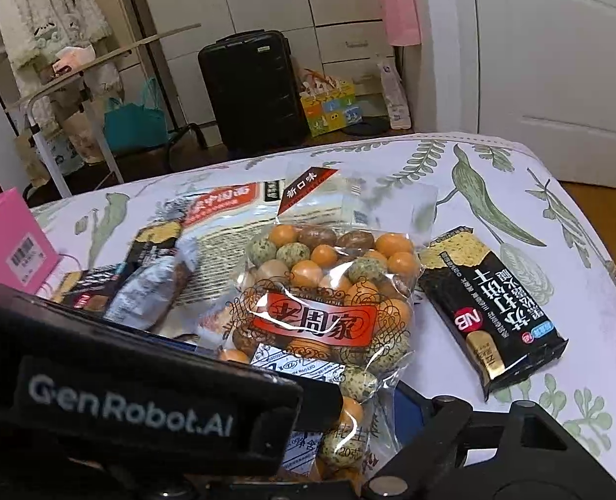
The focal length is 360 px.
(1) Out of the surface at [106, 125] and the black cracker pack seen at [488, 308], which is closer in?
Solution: the black cracker pack seen at [488, 308]
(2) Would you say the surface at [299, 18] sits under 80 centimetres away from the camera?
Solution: no
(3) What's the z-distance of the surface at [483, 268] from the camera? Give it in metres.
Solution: ~0.215 metres
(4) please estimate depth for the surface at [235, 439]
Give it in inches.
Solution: ~2.4 inches
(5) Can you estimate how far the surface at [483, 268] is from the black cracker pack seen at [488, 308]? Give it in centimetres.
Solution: ~3.3 centimetres
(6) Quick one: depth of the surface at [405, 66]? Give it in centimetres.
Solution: ~142.6 centimetres
